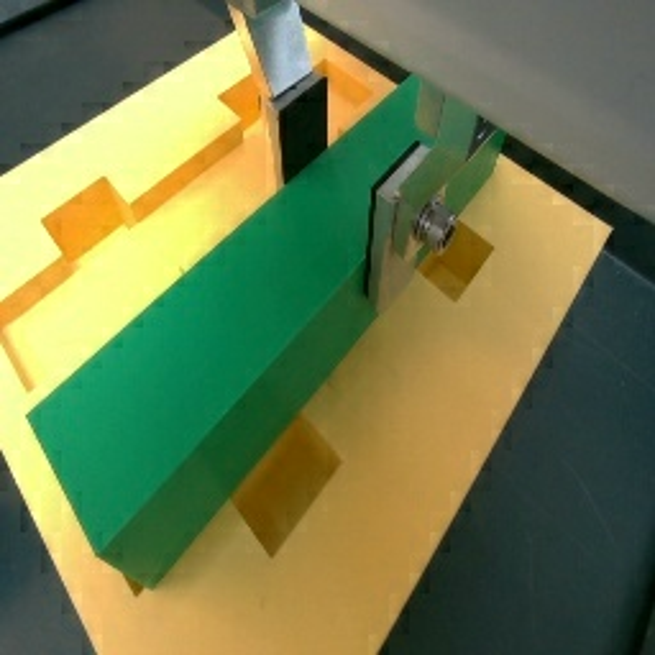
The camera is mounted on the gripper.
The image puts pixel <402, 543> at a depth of 4.9 in.
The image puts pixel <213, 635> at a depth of 4.4 in.
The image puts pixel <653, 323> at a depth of 9.0 in.
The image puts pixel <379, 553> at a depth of 4.8 in.
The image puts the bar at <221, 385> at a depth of 4.1 in.
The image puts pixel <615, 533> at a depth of 7.0 in.
